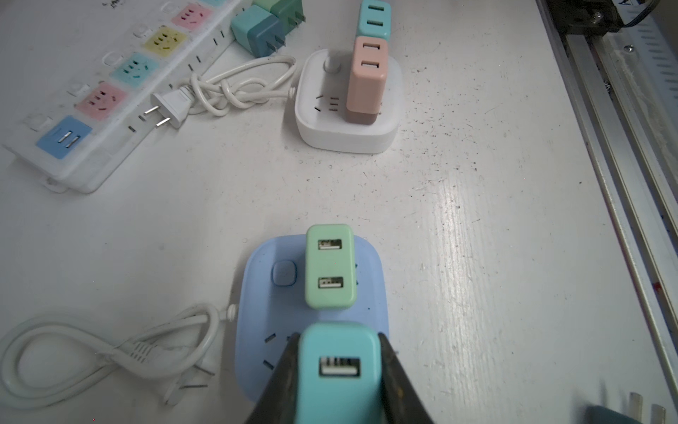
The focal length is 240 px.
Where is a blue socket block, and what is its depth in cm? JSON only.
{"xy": [370, 19], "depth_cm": 18.5}
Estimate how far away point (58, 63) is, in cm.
28.0
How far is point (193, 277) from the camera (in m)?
0.193
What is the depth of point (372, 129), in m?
0.206
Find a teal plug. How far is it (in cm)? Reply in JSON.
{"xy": [340, 348], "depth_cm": 7.2}
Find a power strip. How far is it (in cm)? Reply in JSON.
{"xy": [88, 125], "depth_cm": 21.0}
